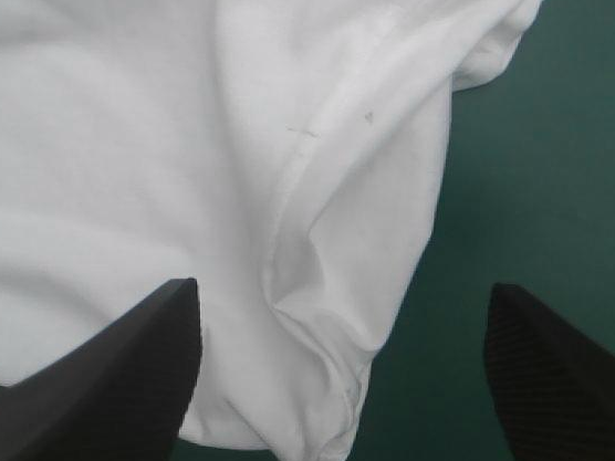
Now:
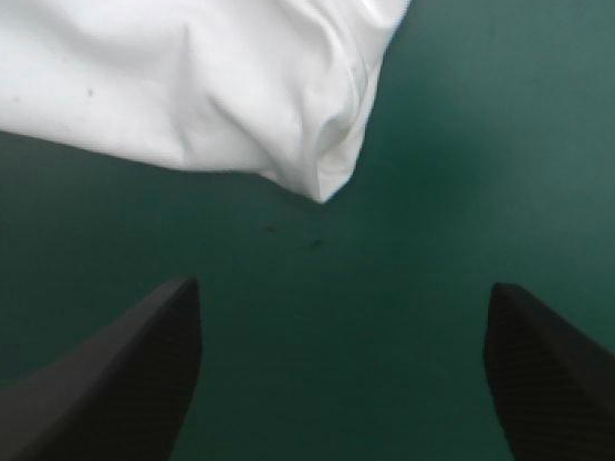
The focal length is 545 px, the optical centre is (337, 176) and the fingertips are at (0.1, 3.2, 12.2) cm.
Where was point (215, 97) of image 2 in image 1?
[230, 401]
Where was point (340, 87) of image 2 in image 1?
[336, 411]
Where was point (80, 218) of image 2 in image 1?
out of view
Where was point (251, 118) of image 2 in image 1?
[261, 426]
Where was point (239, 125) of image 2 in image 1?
[251, 426]
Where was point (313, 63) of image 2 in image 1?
[314, 383]
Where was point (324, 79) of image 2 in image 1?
[323, 402]
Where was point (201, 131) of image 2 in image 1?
[218, 419]
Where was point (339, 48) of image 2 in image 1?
[335, 375]
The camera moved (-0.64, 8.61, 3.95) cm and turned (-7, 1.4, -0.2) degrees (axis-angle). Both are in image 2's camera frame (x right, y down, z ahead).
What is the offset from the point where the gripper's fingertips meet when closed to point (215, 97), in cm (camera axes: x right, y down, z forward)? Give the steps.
In image 1: (230, 401)
Lens distortion: small
Without the rotation = (230, 401) rotated by (7, -1.4, 0.2) degrees = (220, 327)
Shift in y = 327 − 97 = 230 px
Pixels from centre = 327 − 176 = 151 px
Depth = (focal length × move down − pixels from centre × move ahead) ÷ shift = (545 × 8.61 − 151 × 3.95) ÷ 230 = (4692.45 − 596.45) ÷ 230 = 4096 ÷ 230 = 17.8 cm
Right of the camera = (x − centre x) × depth ÷ focal length = (215 − 337) × 17.8 ÷ 545 = -4.0 cm
Down from the camera = (y − centre y) × depth ÷ focal length = (97 − 176) × 17.8 ÷ 545 = -2.6 cm
From the fingertips = (right, down, depth) − fingertips = (-4.0, -2.6, 17.8) − (0.1, 3.2, 12.2) = (-4.1, -5.8, 5.6) cm
If I closed now, would that point be between the fingertips? no
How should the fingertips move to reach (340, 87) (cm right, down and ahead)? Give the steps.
In image 1: (336, 411)
Lens distortion: small
Without the rotation = (336, 411) rotated by (7, -1.4, 0.2) degrees = (322, 336)
Shift in y = 336 − 87 = 249 px
Pixels from centre = 336 − 176 = 160 px
Depth = (focal length × move down − pixels from centre × move ahead) ÷ shift = (545 × 8.61 − 160 × 3.95) ÷ 249 = (4692.45 − 632) ÷ 249 = 4060.45 ÷ 249 = 16.3 cm
Right of the camera = (x − centre x) × depth ÷ focal length = (340 − 337) × 16.3 ÷ 545 = 0.1 cm
Down from the camera = (y − centre y) × depth ÷ focal length = (87 − 176) × 16.3 ÷ 545 = -2.7 cm
From the fingertips = (right, down, depth) − fingertips = (0.1, -2.7, 16.3) − (0.1, 3.2, 12.2) = (0.0, -5.9, 4.1) cm
If I closed now, would that point be between the fingertips? no
